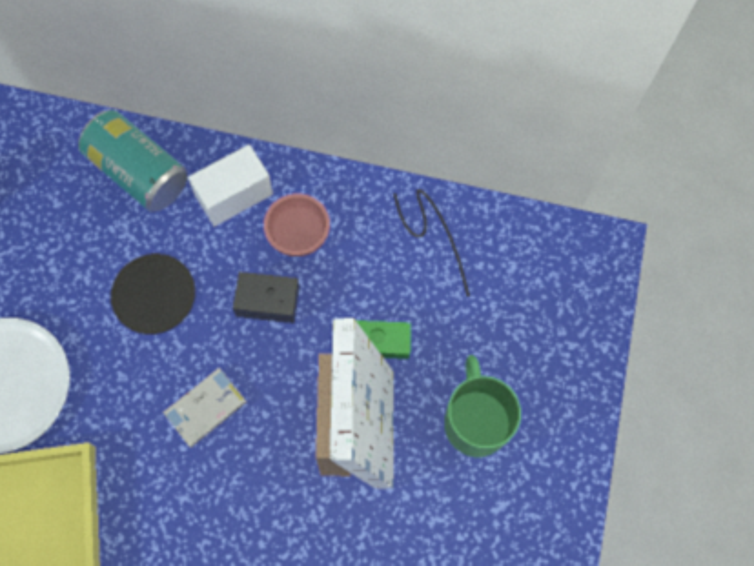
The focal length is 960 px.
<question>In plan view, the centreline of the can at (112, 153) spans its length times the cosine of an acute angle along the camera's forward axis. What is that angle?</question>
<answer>~53 degrees</answer>
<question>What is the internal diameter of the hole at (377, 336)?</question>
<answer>~1.8 cm</answer>
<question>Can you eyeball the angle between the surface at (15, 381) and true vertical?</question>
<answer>~90 degrees</answer>
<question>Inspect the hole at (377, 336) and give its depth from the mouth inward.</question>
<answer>~0.6 cm</answer>
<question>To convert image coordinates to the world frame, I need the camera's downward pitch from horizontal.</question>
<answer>~71 degrees</answer>
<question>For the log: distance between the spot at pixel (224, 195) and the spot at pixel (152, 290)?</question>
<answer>~13.9 cm</answer>
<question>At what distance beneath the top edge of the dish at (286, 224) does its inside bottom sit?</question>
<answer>~1.9 cm</answer>
